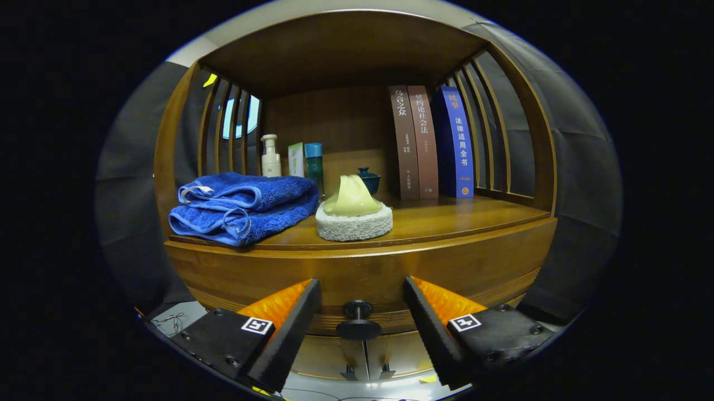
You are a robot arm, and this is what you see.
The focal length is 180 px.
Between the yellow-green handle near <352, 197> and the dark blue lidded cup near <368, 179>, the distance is 8.1 inches.
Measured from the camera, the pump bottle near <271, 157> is 13.7 inches away.
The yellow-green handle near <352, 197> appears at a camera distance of 6.1 inches.
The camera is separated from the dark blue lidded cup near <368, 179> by 13.9 inches.
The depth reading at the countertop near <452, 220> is 7.0 inches.
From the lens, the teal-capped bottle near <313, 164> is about 14.0 inches away.
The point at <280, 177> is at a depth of 9.8 inches.
